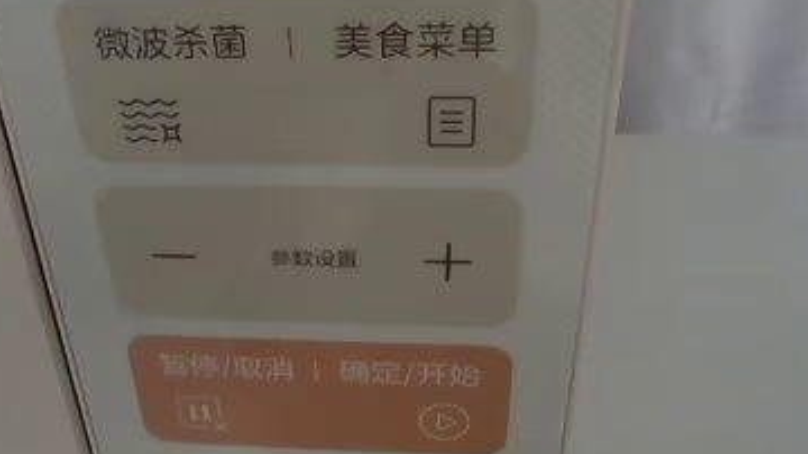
Q: Camera distance of the button at <203, 416> in millimeters? A rough figure will do. Return JSON.
A: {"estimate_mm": 143}
Q: Check the length of the orange key at <319, 398>. Report lengths in millimeters. A rough figure will do. Return JSON.
A: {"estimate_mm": 59}
